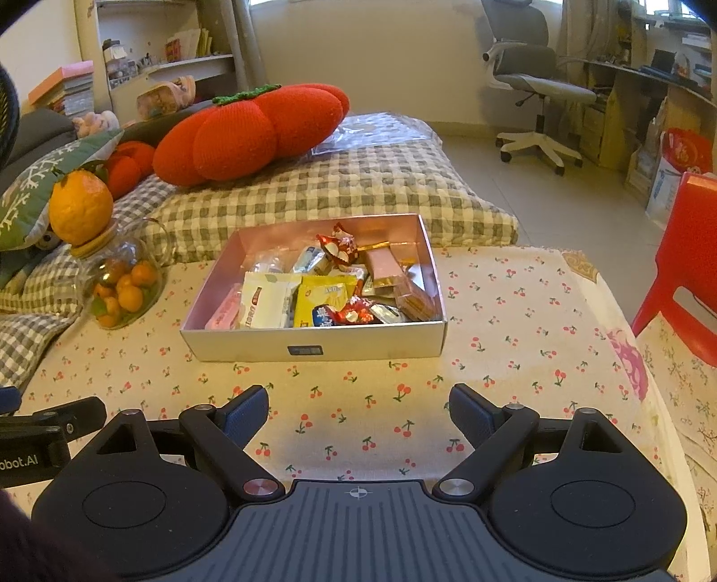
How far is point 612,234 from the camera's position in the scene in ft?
3.50

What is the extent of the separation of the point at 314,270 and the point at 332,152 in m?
0.29

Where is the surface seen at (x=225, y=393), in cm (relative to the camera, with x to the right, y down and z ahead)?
(-12.9, 8.1, 29.5)

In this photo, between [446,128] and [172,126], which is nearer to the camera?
[172,126]

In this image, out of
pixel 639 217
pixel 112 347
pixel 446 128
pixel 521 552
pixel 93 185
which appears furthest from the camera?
pixel 446 128

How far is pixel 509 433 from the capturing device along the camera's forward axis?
75 mm

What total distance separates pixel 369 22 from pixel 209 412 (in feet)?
7.56

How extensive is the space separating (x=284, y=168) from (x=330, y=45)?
1.82 m

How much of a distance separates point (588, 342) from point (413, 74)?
2.11 meters

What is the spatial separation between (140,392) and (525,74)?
2.09 m

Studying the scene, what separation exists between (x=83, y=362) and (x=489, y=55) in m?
2.03

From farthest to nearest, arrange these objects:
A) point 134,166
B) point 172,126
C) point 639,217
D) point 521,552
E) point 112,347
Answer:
point 639,217 > point 172,126 > point 134,166 > point 112,347 > point 521,552

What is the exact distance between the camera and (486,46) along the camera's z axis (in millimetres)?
1506

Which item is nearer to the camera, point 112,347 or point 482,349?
point 482,349

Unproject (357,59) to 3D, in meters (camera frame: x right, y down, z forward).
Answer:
(-0.015, -1.587, 1.698)

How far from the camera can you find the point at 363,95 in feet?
6.12

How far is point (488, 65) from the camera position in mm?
1364

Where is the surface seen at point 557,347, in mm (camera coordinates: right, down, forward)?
(200, 39, 295)

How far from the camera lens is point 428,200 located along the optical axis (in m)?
0.43

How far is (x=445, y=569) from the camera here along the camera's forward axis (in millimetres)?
37

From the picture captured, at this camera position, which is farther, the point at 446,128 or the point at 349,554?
the point at 446,128

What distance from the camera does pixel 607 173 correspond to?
5.033 ft

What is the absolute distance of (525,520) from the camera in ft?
0.14
